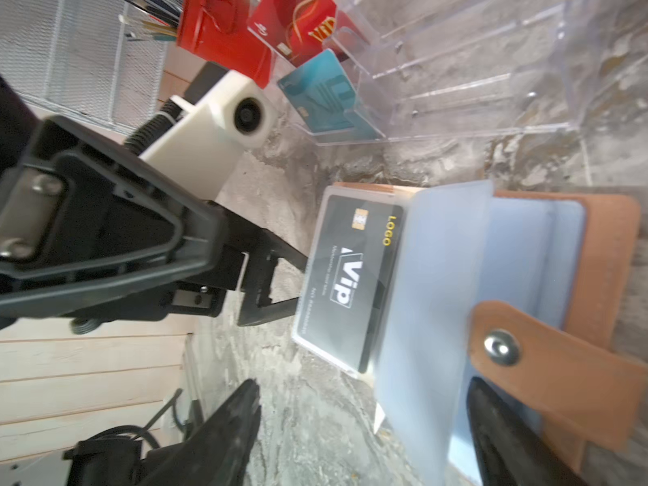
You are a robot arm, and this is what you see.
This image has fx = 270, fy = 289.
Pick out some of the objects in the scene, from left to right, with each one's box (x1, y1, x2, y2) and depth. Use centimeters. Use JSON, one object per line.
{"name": "blue vip card", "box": [278, 49, 379, 140], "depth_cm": 18.1}
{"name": "clear plastic organizer", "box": [297, 0, 614, 145], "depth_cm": 16.3}

